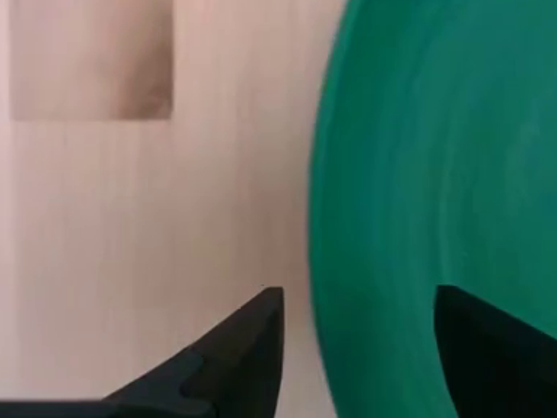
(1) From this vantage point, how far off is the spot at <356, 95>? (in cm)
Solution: 12.1 centimetres, roughly.
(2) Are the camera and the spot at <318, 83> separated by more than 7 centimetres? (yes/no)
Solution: yes
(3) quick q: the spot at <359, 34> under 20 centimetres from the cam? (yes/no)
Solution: yes
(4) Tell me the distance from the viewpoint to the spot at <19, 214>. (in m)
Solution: The camera is 0.142 metres from the spot at <19, 214>.
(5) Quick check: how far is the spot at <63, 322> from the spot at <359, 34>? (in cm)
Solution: About 11.6 centimetres, straight-line.
